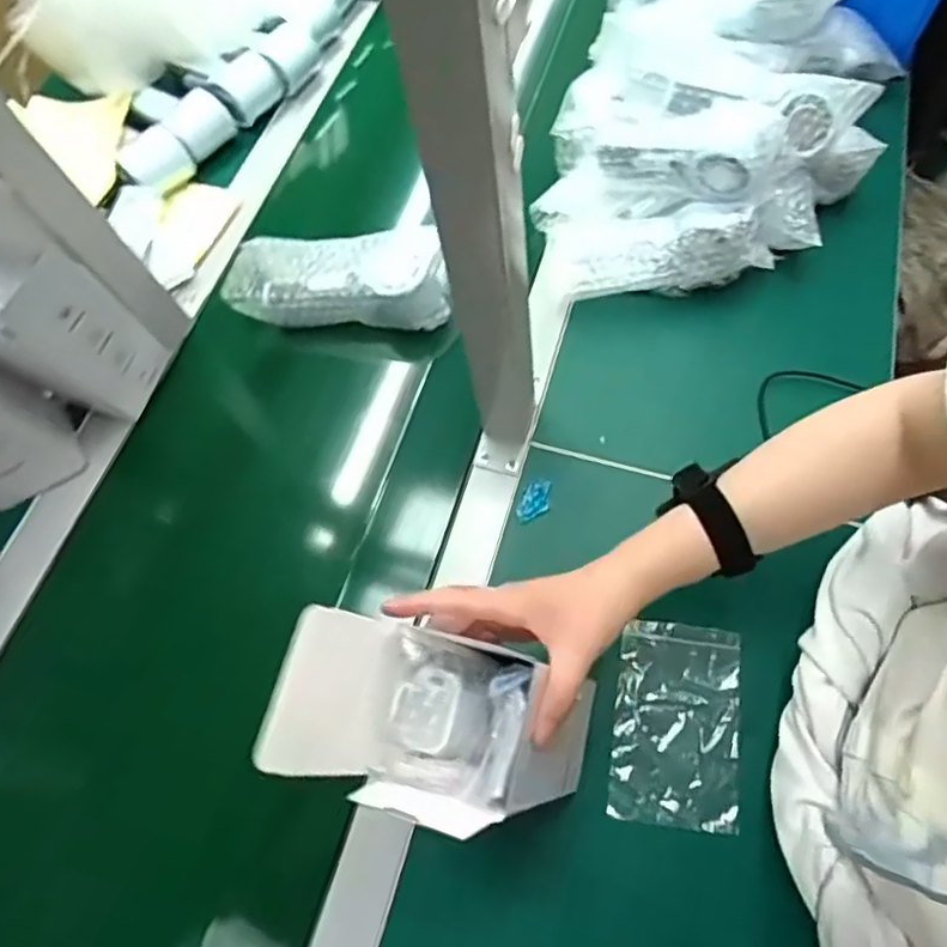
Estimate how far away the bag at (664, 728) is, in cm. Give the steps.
Edges: (689, 625), (670, 827)
Physical size ≈ 14.7 cm
Size in the image = sqrt((689 - 670)^2 + (827 - 625)^2) = 203 px
Focal length ≈ 700 px
Distance = focal length * physical size / size in the image = 700 * 14.7 / 203 = 50.7 cm
